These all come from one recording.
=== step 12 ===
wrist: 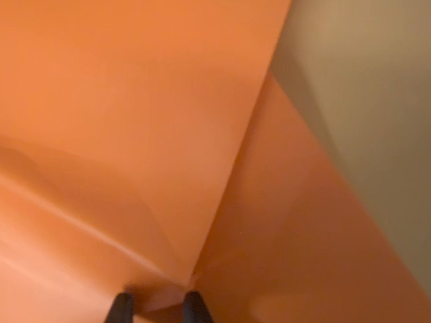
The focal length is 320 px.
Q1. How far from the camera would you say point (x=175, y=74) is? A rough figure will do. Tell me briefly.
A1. 8 centimeters from the camera.

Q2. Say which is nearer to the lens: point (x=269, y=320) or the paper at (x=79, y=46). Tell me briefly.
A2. The paper at (x=79, y=46), by the look of it.

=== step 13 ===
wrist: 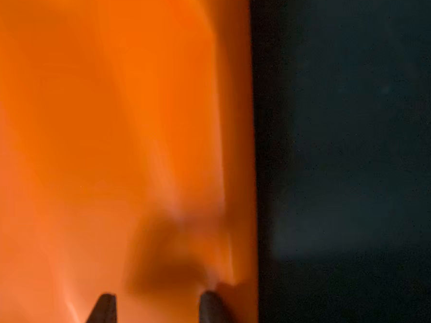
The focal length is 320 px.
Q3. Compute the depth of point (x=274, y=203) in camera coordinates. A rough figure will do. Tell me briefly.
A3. Estimated at 9 centimeters.

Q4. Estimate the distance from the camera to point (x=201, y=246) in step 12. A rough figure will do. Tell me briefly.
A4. 10 centimeters from the camera.

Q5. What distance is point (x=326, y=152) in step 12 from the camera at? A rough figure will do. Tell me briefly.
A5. Approximately 9 centimeters.

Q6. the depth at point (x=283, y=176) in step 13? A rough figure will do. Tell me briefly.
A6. Looks like 9 centimeters.

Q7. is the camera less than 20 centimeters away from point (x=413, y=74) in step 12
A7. Yes.

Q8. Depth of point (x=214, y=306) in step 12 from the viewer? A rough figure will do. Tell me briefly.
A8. Approximately 11 centimeters.

